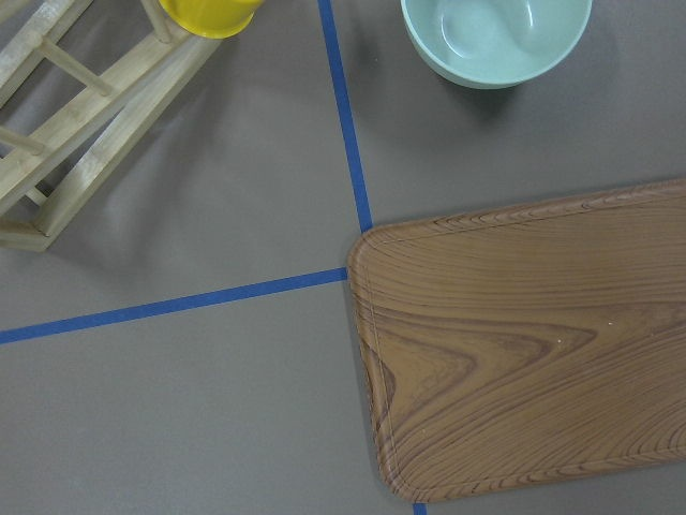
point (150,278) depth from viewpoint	0.402m.
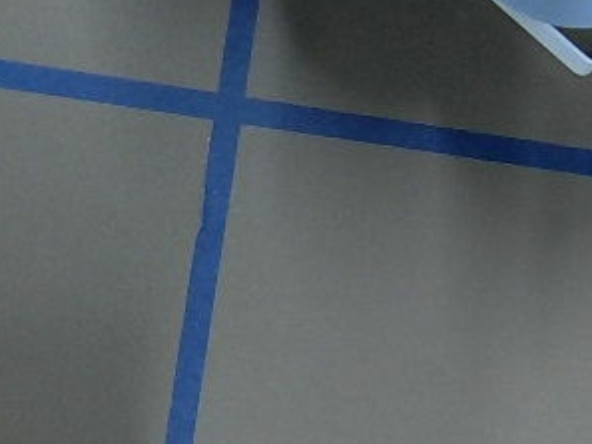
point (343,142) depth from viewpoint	0.343m.
